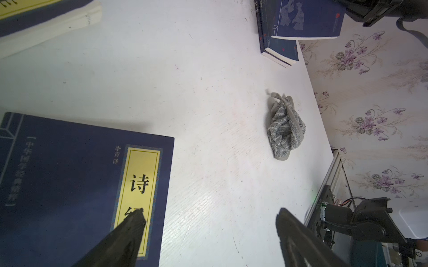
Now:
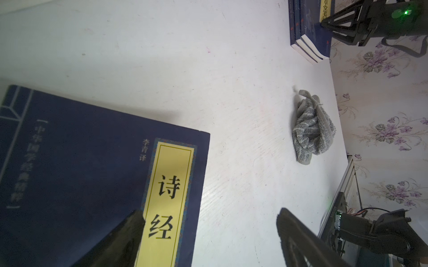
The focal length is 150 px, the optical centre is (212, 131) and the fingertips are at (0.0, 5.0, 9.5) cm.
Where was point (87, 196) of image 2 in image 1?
[69, 194]
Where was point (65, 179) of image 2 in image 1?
[51, 181]
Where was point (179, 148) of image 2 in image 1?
[147, 151]
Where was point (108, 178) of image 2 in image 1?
[87, 179]
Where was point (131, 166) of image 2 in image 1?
[105, 169]
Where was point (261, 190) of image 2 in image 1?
[237, 186]
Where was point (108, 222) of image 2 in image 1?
[88, 215]
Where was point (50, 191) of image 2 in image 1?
[39, 192]
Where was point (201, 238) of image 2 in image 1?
[177, 230]
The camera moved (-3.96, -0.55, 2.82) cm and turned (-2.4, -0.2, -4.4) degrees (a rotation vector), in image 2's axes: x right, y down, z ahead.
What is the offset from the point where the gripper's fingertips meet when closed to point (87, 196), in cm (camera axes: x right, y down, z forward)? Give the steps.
In image 1: (69, 194)
Lens distortion: small
With the camera's turn undone = (69, 194) rotated by (2.4, 0.2, 4.4) degrees = (68, 176)
Shift in y = 176 − 196 = -20 px
Pixels from centre = 176 − 131 = 45 px
Depth = (focal length × move down − pixels from centre × move ahead) ÷ shift = (150 × (-0.55) − 45 × 2.82) ÷ (-20) = (-82.5 − 126.9) ÷ (-20) = -209.4 ÷ (-20) = 10.5 cm
Right of the camera ≈ -8.7 cm
Down from the camera ≈ 4.3 cm
Offset = (right, down, depth) − fingertips = (-8.7, 4.3, 10.5) − (0.0, 5.0, 9.5) = (-8.7, -0.7, 1.0) cm
If I closed now, would that point be between the fingertips? no
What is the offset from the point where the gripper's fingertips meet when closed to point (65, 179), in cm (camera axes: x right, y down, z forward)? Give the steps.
In image 1: (51, 181)
Lens distortion: small, but non-square pixels can throw off triangulation
Depth by eye ≈ 9.7 cm
Right of the camera ≈ -9.5 cm
Down from the camera ≈ 2.9 cm
Offset = (right, down, depth) − fingertips = (-9.5, 2.9, 9.7) − (0.0, 5.0, 9.5) = (-9.5, -2.1, 0.2) cm
If I closed now, would that point be between the fingertips? no
